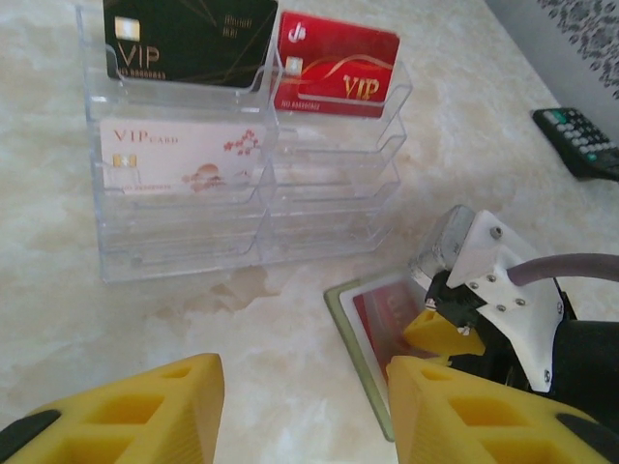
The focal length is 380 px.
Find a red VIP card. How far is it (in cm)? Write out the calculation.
Location: (336, 60)
Opposite edges: (333, 113), (340, 22)
Apparent size = √((340 - 333)² + (113 - 22)²) = 91 px
Real size ≈ 5.4 cm
Distance = focal length · real size / apparent size = 380 · 5.4 / 91 = 22.5 cm
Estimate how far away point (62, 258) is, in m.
0.21
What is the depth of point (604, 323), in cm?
17.6
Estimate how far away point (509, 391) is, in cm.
7.0
